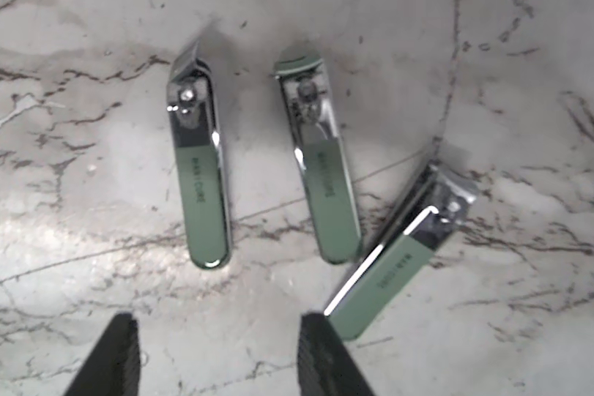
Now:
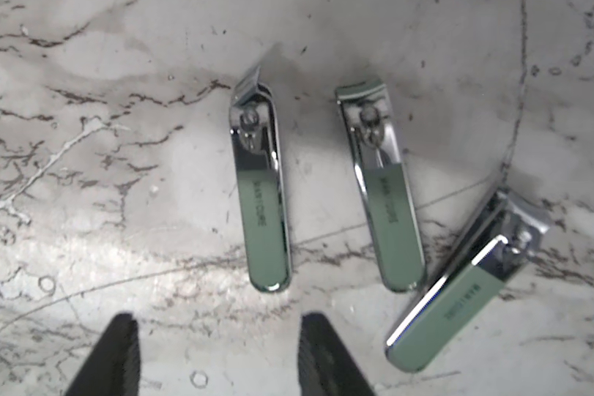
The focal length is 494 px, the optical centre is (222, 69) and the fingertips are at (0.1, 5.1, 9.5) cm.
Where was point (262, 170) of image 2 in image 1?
[201, 147]
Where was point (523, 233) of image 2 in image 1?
[452, 204]
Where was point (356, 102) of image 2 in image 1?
[294, 77]
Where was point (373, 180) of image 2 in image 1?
[311, 155]
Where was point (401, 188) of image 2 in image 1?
[338, 162]
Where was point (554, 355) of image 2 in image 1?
[479, 318]
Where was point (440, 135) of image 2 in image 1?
[376, 109]
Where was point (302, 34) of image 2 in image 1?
[241, 8]
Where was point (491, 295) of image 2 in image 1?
[422, 263]
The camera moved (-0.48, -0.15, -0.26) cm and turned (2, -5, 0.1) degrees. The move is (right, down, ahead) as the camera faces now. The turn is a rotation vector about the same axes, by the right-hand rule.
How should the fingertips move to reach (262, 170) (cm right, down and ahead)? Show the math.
In image 1: (201, 147)
Lens distortion: small
Without the rotation = (201, 147) rotated by (-2, 5, -0.1) degrees = (244, 165)
Shift in x = 244 − 262 = -18 px
Pixels from centre = 244 − 222 = 22 px
Depth = (focal length × move right − pixels from centre × move ahead) ÷ shift = (494 × (-0.48) − 22 × (-0.26)) ÷ (-18) = (-237.12 − (-5.72)) ÷ (-18) = -231.4 ÷ (-18) = 12.9 cm
Right of the camera = (x − centre x) × depth ÷ focal length = (262 − 222) × 12.9 ÷ 494 = 1.0 cm
Down from the camera = (y − centre y) × depth ÷ focal length = (170 − 69) × 12.9 ÷ 494 = 2.6 cm
Offset = (right, down, depth) − fingertips = (1.0, 2.6, 12.9) − (0.1, 5.1, 9.5) = (0.9, -2.5, 3.4) cm
Would closing now pinch that exact spot? no
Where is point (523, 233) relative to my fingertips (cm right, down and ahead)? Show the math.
In image 1: (452, 204)
Lens distortion: small
Without the rotation = (452, 204) rotated by (-2, 5, -0.1) degrees = (510, 229)
Shift in x = 510 − 523 = -13 px
Pixels from centre = 510 − 222 = 288 px
Depth = (focal length × move right − pixels from centre × move ahead) ÷ shift = (494 × (-0.48) − 288 × (-0.26)) ÷ (-13) = (-237.12 − (-74.88)) ÷ (-13) = -162.24 ÷ (-13) = 12.5 cm
Right of the camera ≈ 7.6 cm
Down from the camera ≈ 3.9 cm
Offset = (right, down, depth) − fingertips = (7.6, 3.9, 12.5) − (0.1, 5.1, 9.5) = (7.5, -1.2, 3.0) cm
Would closing now pinch that exact spot? no
